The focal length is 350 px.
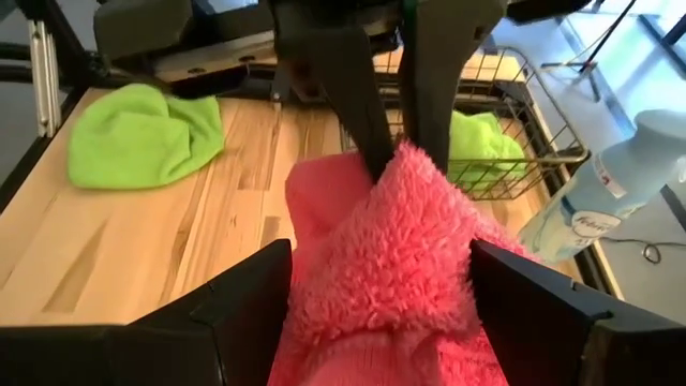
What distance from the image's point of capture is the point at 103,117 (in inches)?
18.39

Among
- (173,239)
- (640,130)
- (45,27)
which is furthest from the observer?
(45,27)

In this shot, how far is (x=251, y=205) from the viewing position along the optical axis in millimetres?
459

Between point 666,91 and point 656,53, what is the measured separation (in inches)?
19.22

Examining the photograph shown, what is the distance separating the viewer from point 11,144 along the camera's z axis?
0.479 m

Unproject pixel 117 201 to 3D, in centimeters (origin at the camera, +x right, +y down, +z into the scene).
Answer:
(-30.0, 1.0, 44.4)

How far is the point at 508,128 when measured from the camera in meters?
0.580

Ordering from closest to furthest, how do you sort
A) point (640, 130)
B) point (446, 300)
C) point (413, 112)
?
point (446, 300) < point (413, 112) < point (640, 130)

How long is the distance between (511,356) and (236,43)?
0.133 metres

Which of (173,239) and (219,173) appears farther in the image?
(219,173)

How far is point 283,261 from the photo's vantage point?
93 millimetres

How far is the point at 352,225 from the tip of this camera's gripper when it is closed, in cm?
1.5

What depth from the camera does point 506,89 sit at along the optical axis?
61.8 cm

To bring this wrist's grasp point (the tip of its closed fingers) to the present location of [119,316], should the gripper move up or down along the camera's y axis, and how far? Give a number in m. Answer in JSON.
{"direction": "down", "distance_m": 0.113}

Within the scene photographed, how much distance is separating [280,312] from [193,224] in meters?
0.387

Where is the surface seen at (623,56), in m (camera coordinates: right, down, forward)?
(1.924, -0.963, 2.424)

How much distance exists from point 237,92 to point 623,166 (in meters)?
0.516

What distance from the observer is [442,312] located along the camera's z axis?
91mm

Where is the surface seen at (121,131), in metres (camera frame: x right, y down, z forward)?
(-0.304, -0.082, 0.458)

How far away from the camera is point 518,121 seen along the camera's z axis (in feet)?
1.941

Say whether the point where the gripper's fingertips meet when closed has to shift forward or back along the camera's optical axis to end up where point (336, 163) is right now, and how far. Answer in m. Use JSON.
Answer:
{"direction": "forward", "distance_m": 0.029}

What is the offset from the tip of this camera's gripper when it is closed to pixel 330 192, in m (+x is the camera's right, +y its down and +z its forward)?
(-0.018, -0.019, 0.027)

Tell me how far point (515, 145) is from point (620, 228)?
1450 mm

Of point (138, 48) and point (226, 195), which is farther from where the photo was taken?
point (226, 195)

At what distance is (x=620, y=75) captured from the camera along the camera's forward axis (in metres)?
2.275

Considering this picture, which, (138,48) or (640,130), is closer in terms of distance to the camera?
(138,48)

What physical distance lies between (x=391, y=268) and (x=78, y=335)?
0.070 meters
